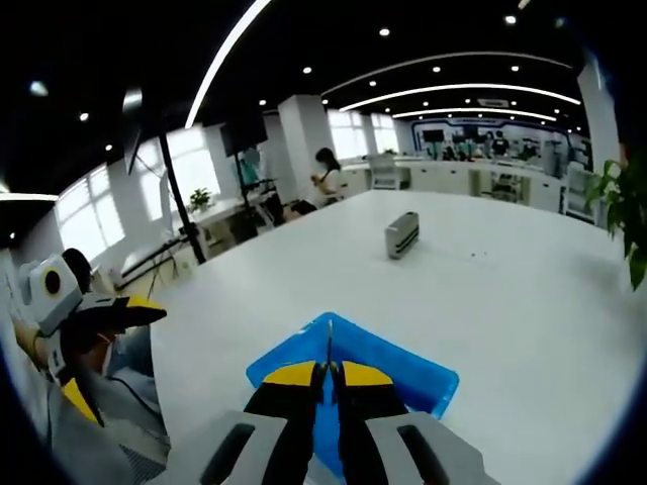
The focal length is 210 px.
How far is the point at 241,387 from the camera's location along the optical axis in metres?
0.22

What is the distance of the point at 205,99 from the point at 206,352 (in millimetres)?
4084

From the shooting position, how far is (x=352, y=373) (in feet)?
0.28

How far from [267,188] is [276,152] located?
268.8cm

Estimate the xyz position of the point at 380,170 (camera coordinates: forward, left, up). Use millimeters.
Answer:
(2739, -760, 1243)

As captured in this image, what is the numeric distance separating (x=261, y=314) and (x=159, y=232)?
4.18m

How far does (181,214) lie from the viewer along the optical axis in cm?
71.5

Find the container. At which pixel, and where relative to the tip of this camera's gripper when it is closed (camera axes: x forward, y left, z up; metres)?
(410,375), offset (0.044, -0.076, -0.048)

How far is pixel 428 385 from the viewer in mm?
155

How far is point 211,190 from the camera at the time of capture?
3704mm

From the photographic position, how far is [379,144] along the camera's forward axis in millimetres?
5718

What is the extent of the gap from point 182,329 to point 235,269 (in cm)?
23.9

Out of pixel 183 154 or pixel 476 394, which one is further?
pixel 183 154

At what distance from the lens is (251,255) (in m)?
0.61

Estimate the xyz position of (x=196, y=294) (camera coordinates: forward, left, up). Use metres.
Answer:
(0.457, 0.321, -0.088)

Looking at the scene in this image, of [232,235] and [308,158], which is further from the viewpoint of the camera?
[308,158]

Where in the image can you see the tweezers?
(329, 345)

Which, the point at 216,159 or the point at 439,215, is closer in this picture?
the point at 439,215

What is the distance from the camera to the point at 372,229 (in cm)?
59.9
